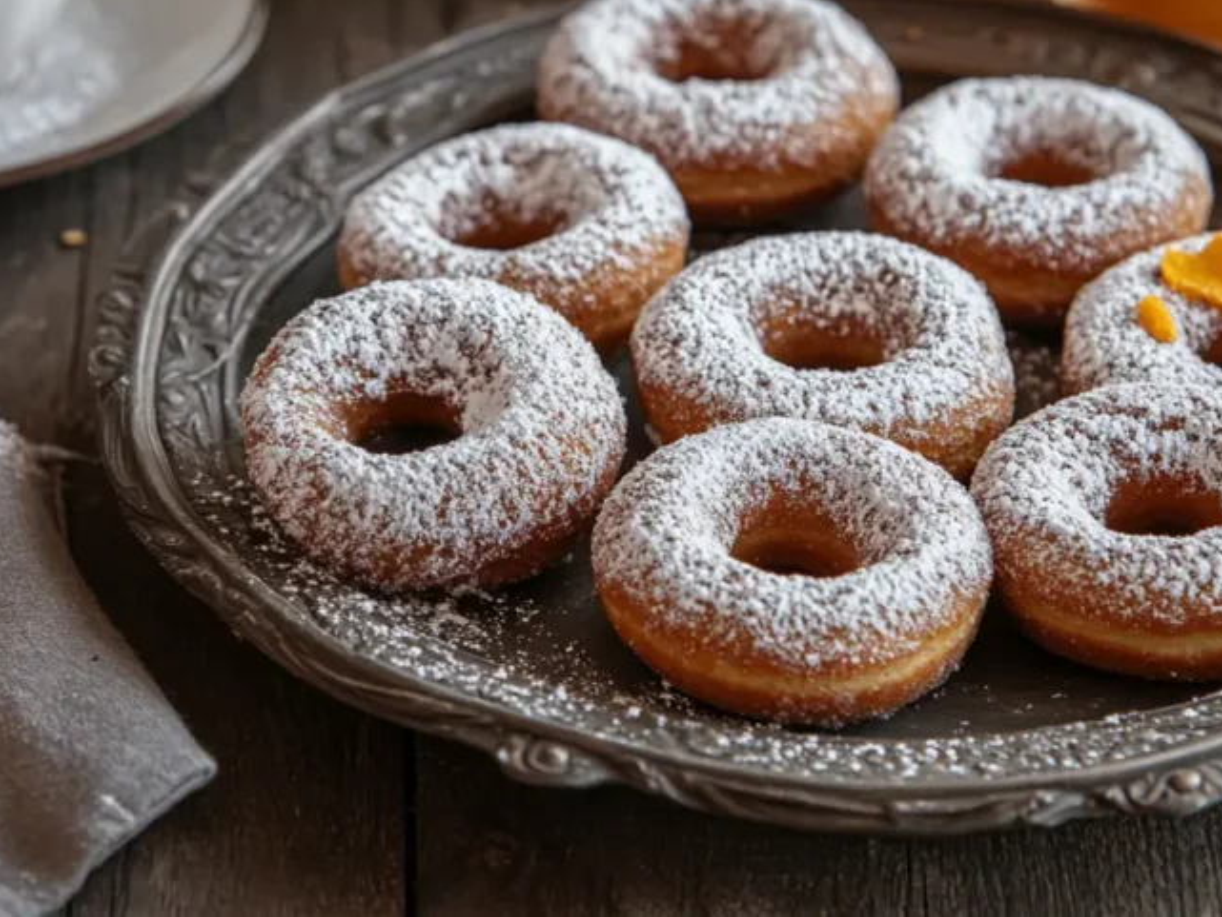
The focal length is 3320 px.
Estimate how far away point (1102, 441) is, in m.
0.620
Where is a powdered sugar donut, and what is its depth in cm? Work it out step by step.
Position in the image: (795, 572)
Endpoints: (595, 548), (986, 591)
Size in pixels = √((986 - 595)² + (591 - 548)²) = 393 px
Physical size ≈ 7.0 cm
Depth = focal length × physical size / size in pixels = 3320 × 7.0 / 393 = 59.1 cm
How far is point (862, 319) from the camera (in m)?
0.664
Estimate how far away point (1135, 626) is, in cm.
58.8
